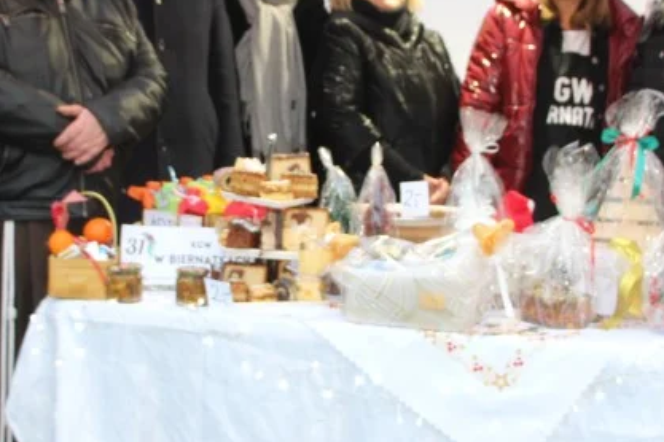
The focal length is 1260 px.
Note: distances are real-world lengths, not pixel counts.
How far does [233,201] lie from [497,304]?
0.66m

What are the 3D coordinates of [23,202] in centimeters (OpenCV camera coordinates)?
(-73, -4, 297)

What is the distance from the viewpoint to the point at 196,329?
103 inches

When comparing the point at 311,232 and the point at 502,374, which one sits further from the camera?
the point at 311,232

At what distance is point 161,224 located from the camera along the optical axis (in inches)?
115

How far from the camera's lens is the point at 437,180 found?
3477 millimetres

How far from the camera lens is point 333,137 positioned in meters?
3.93

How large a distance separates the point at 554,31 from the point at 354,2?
0.62 metres

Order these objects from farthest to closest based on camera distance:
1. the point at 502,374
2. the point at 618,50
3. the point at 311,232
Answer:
the point at 618,50, the point at 311,232, the point at 502,374

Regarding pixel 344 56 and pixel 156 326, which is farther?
pixel 344 56

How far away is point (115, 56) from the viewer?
313 centimetres

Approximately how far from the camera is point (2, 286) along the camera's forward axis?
116 inches

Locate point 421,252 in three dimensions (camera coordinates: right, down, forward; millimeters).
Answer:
(180, 63, 2552)

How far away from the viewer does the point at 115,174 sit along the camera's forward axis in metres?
3.24

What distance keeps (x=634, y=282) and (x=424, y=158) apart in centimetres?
148

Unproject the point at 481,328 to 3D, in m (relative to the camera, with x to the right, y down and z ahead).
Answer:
(0.29, 0.21, 2.46)

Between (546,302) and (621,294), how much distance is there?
17 cm

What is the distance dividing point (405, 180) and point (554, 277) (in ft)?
4.60

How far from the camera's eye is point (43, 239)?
299 cm

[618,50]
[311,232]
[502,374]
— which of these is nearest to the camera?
[502,374]

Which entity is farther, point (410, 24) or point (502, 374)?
point (410, 24)

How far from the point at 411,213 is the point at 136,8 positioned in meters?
1.09

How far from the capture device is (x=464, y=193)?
278 centimetres
